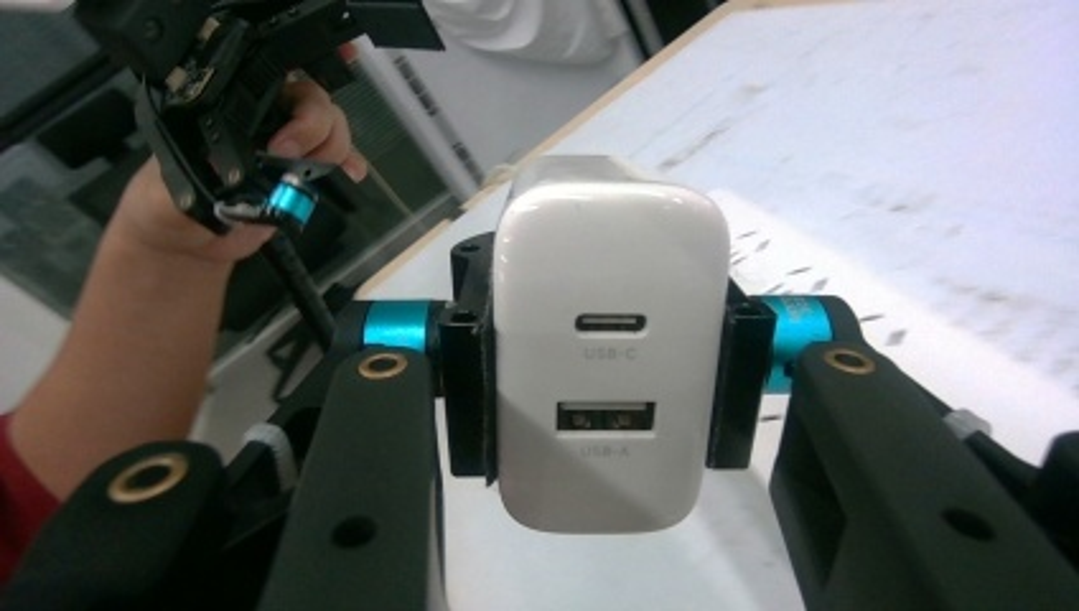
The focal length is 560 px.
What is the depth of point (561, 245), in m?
0.080
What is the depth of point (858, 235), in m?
0.282
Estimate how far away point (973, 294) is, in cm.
22.7
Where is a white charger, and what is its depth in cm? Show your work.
Position in the image: (612, 238)
Endpoints: (497, 343), (718, 343)
Apparent span = 718 - 497 = 221 px
True span ≈ 3.4 cm
Distance = focal length · true span / apparent span = 560 · 3.4 / 221 = 8.6 cm
